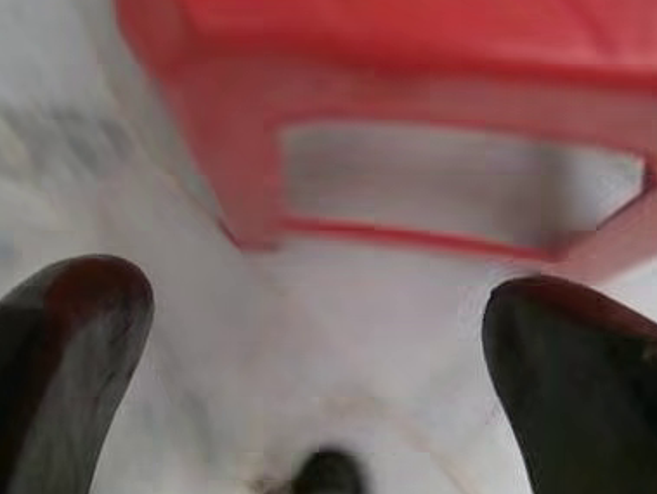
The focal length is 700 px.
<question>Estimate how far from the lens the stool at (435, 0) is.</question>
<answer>21.9 cm</answer>
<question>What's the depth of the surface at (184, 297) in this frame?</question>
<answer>64.9 cm</answer>
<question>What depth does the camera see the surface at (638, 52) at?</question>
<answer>21.5 cm</answer>
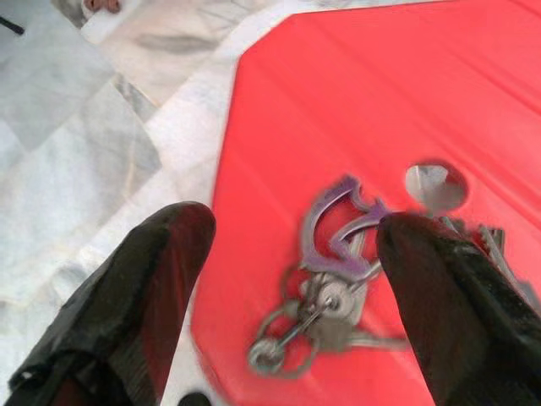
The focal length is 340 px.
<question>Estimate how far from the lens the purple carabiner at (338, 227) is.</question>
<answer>18.6 cm</answer>
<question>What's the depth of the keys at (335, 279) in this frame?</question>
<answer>17.2 cm</answer>
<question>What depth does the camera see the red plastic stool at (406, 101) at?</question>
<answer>20.5 cm</answer>
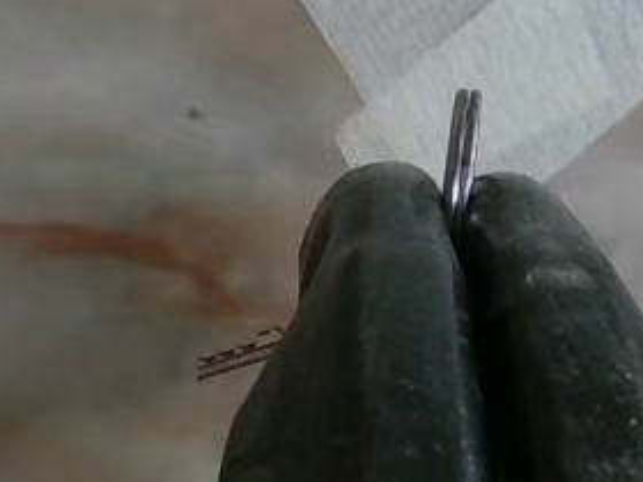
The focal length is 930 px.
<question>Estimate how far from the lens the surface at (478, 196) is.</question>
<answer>9.9 cm</answer>
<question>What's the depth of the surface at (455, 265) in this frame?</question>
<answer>7.9 cm</answer>
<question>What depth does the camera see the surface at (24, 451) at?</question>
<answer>14.1 cm</answer>
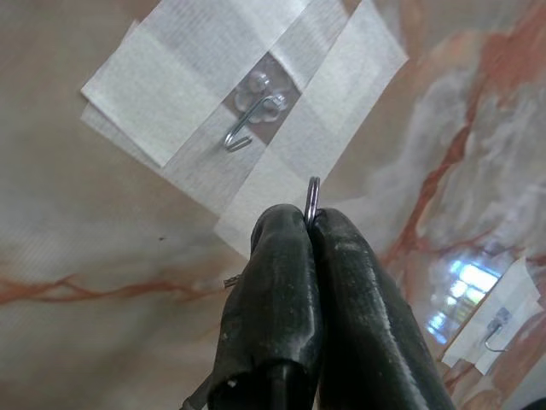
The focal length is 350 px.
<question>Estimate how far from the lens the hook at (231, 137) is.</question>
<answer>12.9 cm</answer>
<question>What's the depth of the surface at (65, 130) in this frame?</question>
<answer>10.4 cm</answer>
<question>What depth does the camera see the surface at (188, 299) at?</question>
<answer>14.5 cm</answer>
